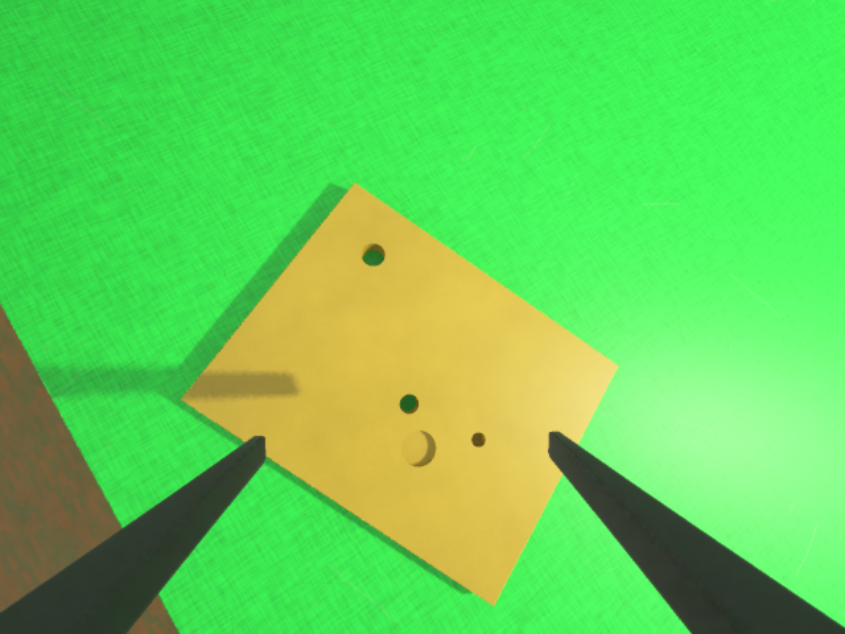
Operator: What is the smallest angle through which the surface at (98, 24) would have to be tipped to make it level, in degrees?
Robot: 0 deg
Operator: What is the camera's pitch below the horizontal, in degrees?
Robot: 78 deg
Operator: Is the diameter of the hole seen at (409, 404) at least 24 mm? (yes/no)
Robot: no
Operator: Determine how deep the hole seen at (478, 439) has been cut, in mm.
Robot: 7 mm
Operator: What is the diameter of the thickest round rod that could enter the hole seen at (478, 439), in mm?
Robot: 8 mm
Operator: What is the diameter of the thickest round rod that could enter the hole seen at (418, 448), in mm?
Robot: 20 mm
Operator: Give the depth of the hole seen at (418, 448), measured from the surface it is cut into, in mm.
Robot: 3 mm
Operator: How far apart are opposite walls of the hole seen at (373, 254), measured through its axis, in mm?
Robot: 14 mm
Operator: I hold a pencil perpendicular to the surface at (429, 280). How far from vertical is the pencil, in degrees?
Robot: 0 deg
